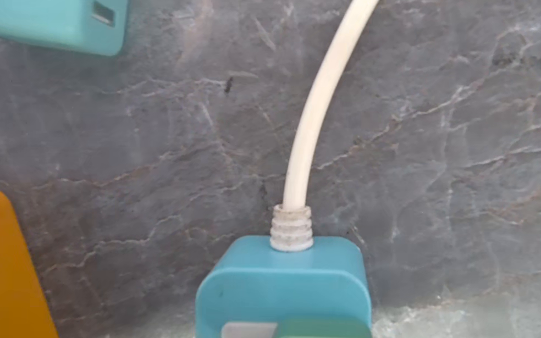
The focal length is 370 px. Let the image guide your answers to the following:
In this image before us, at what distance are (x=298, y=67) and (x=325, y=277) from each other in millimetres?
66

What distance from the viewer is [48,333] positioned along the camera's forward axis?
150mm

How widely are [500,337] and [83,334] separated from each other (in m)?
0.153

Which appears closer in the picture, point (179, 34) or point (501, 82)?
point (501, 82)

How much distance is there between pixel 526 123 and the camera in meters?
0.113

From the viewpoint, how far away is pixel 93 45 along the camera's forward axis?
12.3 centimetres

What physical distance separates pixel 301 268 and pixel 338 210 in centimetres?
3.2

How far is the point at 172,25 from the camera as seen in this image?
135 millimetres

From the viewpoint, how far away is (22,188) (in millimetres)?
152

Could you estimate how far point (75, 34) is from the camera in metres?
0.117

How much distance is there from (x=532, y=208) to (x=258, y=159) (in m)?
0.094

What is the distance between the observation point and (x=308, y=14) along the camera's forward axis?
0.408 ft

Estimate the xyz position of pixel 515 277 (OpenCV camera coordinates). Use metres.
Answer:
(0.084, 0.035, 0.117)

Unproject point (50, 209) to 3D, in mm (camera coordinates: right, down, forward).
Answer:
(-81, 14, 150)

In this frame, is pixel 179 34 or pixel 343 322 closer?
pixel 343 322

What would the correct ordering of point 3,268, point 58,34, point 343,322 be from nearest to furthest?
point 343,322
point 58,34
point 3,268

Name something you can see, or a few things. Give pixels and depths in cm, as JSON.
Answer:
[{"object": "blue power strip", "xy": [282, 283], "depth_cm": 10.2}]

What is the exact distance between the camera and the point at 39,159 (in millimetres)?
150
